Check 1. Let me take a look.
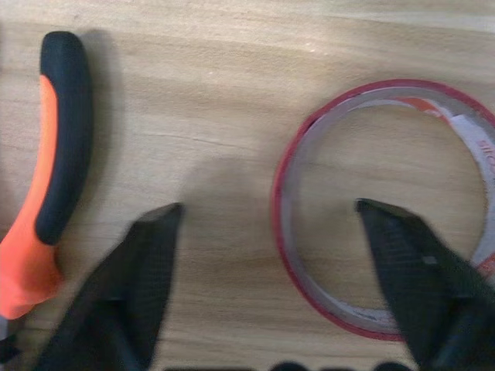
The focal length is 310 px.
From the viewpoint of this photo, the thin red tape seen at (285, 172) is 10.6cm away.
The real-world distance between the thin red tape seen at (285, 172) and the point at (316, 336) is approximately 6.0cm.
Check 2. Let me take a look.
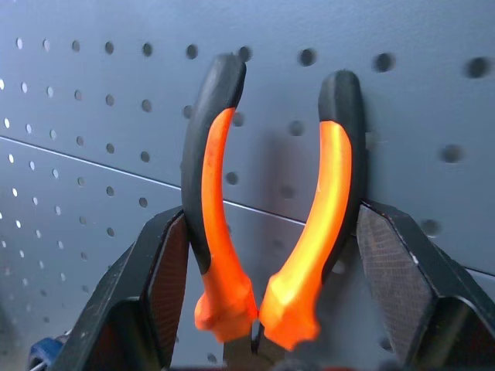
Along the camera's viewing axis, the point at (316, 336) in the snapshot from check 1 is 11.0cm out.
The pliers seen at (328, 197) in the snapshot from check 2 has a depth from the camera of 9.2cm.
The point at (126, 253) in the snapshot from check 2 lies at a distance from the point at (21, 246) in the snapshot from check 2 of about 20.2cm.
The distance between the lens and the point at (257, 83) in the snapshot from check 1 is 10.7cm.
